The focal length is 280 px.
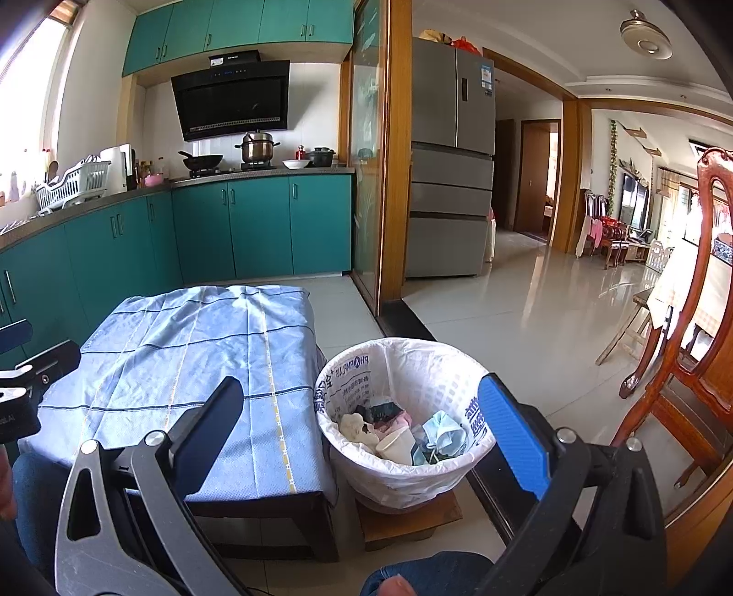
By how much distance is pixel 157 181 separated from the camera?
51.58 inches

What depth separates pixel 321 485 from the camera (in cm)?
24.4

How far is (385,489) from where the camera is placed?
30.9 cm

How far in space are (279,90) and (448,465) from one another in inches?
90.41

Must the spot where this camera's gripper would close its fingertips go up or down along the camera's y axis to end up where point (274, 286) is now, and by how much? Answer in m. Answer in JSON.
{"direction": "up", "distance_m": 0.066}

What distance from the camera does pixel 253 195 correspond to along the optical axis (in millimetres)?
1684

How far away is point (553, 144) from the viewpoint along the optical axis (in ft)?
12.001

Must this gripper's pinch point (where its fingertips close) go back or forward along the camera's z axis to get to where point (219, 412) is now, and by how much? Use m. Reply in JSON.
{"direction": "back", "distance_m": 0.042}

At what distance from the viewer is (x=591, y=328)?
4.798 feet

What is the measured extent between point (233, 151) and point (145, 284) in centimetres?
132.4

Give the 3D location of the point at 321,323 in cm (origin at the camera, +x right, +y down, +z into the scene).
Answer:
(-22.4, 13.7, 150.3)

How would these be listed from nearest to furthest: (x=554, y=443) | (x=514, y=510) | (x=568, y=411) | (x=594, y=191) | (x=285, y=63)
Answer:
(x=554, y=443)
(x=514, y=510)
(x=568, y=411)
(x=285, y=63)
(x=594, y=191)

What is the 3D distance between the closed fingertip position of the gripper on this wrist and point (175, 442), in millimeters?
88

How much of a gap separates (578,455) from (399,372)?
1.581 feet

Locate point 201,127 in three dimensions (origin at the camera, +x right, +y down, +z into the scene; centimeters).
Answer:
(-129.3, -136.4, 167.6)

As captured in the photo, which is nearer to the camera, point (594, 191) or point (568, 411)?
point (568, 411)

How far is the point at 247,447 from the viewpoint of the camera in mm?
273

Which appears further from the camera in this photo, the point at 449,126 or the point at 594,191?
the point at 594,191

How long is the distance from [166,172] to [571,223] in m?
4.839

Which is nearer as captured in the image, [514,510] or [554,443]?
[554,443]

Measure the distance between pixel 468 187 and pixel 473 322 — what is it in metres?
1.005

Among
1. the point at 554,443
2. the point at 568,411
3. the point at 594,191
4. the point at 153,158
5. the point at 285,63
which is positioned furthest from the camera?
the point at 594,191

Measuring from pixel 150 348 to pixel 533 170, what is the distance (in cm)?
541.3

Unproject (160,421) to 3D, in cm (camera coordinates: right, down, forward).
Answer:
(-27.0, 16.4, 27.7)

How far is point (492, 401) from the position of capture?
0.097m

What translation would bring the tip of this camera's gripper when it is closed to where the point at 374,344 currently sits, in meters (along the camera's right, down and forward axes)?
(0.019, 0.046, 0.369)

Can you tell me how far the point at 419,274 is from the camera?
205.0 centimetres
